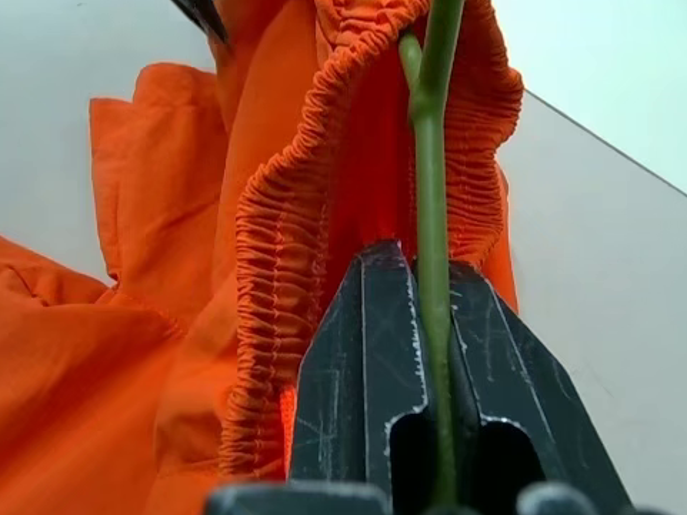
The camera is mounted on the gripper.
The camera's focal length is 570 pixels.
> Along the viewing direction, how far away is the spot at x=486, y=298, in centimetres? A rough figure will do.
That's 7 centimetres.
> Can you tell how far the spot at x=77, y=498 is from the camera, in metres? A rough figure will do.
About 0.17 metres.
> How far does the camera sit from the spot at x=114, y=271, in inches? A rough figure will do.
About 8 inches from the camera.
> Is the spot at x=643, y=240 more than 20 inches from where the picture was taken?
no
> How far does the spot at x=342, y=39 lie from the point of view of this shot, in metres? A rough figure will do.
Roughly 0.10 metres from the viewpoint.
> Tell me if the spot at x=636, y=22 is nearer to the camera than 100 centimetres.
yes
